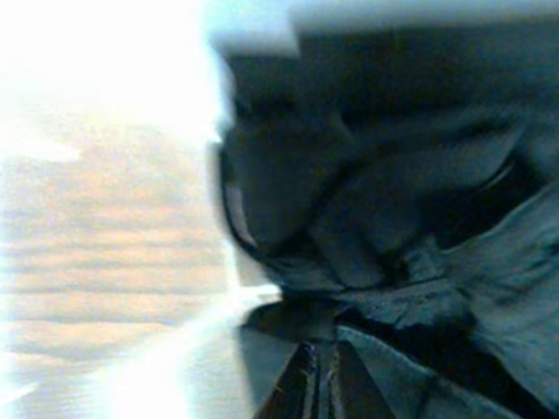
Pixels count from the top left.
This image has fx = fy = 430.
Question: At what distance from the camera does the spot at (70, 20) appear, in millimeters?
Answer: 246 millimeters.

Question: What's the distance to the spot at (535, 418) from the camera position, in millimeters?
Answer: 136 millimeters.

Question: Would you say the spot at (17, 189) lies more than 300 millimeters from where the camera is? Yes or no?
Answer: No.

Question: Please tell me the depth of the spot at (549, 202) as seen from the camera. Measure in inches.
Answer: 5.8 inches.

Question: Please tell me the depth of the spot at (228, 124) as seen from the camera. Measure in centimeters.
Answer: 22.5 centimeters.

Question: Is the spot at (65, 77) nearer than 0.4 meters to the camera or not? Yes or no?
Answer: Yes.

